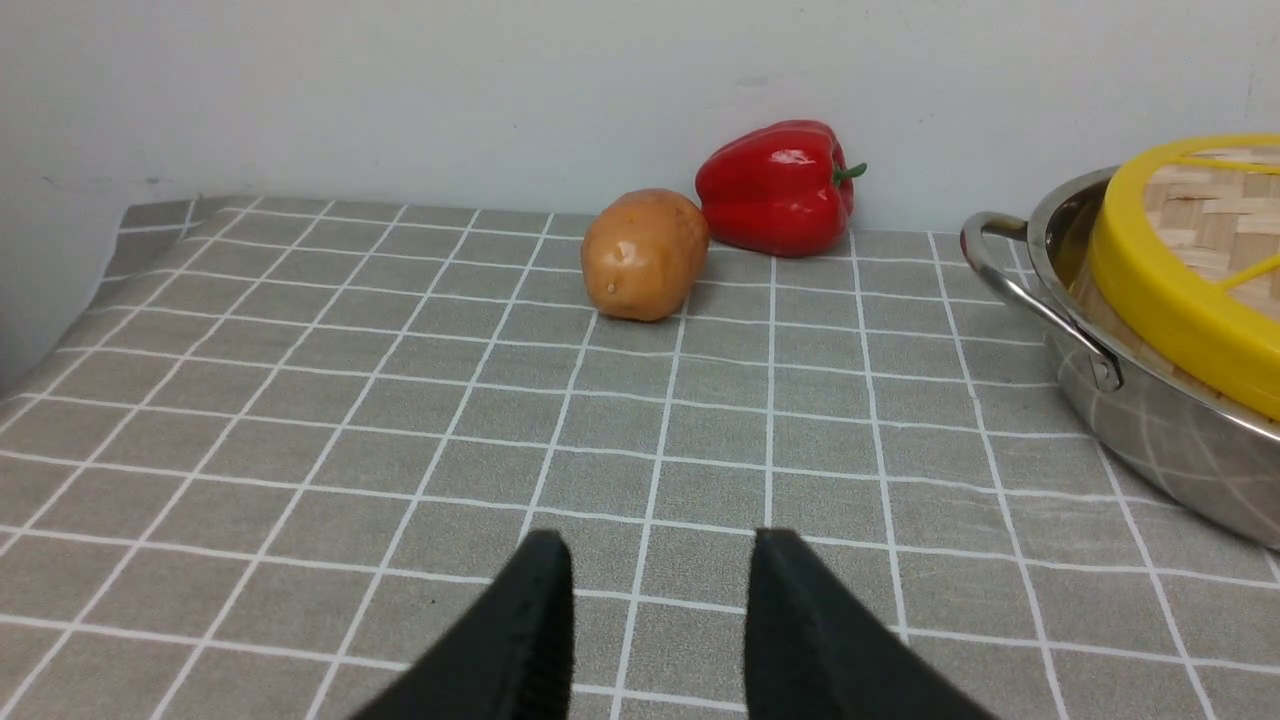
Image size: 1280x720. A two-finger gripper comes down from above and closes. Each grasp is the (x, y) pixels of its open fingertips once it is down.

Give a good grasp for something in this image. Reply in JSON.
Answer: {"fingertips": [[560, 267], [728, 257]]}

